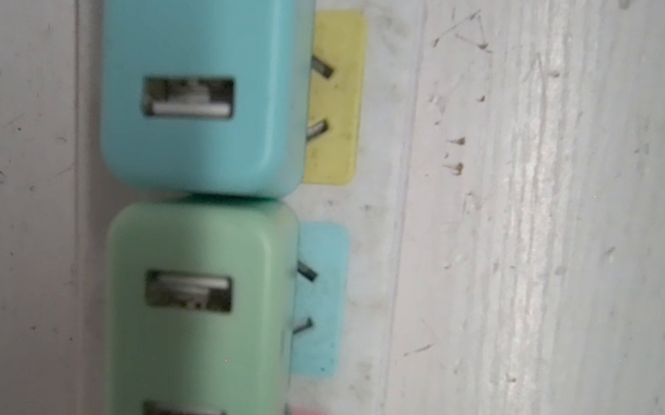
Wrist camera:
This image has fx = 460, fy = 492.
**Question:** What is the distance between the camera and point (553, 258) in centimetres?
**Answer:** 14.0 cm

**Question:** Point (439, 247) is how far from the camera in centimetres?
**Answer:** 13.8 cm

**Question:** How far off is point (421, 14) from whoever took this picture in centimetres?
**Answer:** 13.4 cm

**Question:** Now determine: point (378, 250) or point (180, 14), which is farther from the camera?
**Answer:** Point (378, 250)

